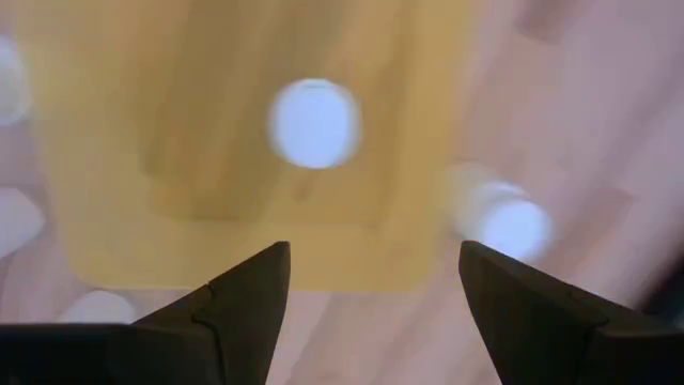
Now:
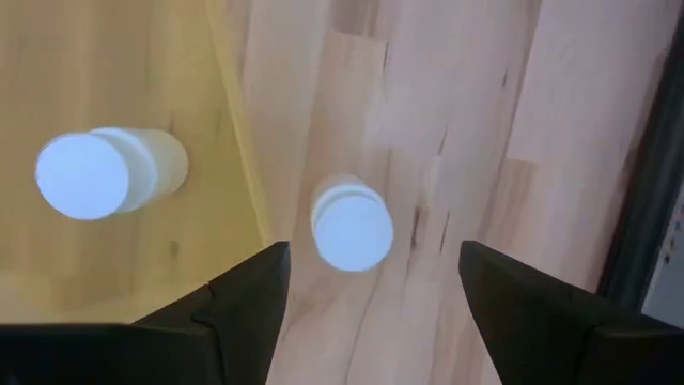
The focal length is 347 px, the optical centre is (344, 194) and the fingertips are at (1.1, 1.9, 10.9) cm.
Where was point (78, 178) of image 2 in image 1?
[306, 130]
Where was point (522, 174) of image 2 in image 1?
[614, 202]
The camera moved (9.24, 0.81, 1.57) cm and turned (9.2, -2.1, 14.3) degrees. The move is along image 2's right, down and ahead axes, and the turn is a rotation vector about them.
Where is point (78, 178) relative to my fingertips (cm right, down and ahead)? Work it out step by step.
In image 1: (306, 130)
Lens distortion: small
Corrected for the turn = (306, 130) rotated by (-9.2, 2.1, -14.3) degrees = (312, 196)
Parallax in x = 312 - 78 = 234 px
Pixels from centre = 312 - 344 = -32 px
Depth = (focal length * move right - pixels from centre * move ahead) / parallax = (347 * 9.24 - (-32) * 1.57) / 234 = (3206.28 - (-50.24)) / 234 = 3256.52 / 234 = 13.9 cm
Right of the camera ~ -10.8 cm
Down from the camera ~ -0.7 cm
From the fingertips = (right, down, depth) - fingertips = (-10.8, -0.7, 13.9) - (1.1, 1.9, 10.9) = (-11.9, -2.6, 3.0) cm
Between the fingers? no
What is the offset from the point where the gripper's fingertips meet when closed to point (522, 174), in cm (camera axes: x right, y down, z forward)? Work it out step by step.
In image 1: (614, 202)
Lens distortion: small
Corrected for the turn = (614, 202) rotated by (-9.2, 2.1, -14.3) degrees = (636, 188)
Parallax in x = 636 - 522 = 114 px
Pixels from centre = 636 - 344 = 292 px
Depth = (focal length * move right - pixels from centre * move ahead) / parallax = (347 * 9.24 - 292 * 1.57) / 114 = (3206.28 - 458.44) / 114 = 2747.84 / 114 = 24.1 cm
Right of the camera = (x - centre x) * depth / focal length = (522 - 344) * 24.1 / 347 = 12.4 cm
Down from the camera = (y - centre y) * depth / focal length = (174 - 194) * 24.1 / 347 = -1.4 cm
From the fingertips = (right, down, depth) - fingertips = (12.4, -1.4, 24.1) - (1.1, 1.9, 10.9) = (11.3, -3.3, 13.2) cm
Between the fingers? no
